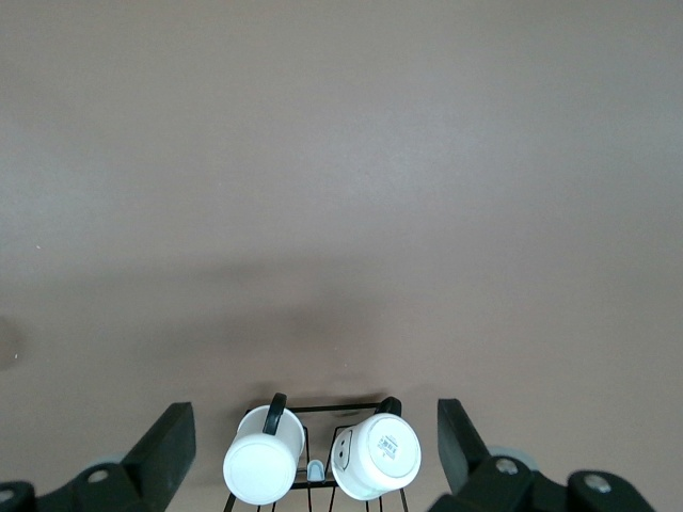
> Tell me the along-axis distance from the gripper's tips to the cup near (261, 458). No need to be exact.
0.30 m.
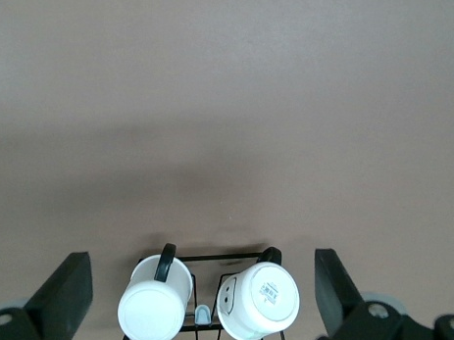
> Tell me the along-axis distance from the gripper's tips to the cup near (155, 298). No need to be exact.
0.30 m.
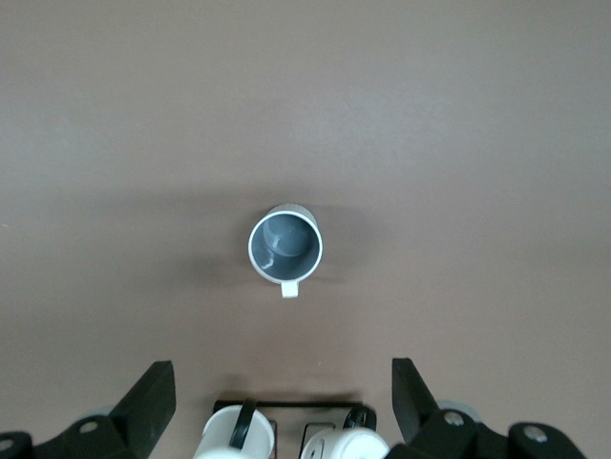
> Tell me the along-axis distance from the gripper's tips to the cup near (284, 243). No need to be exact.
0.34 m.
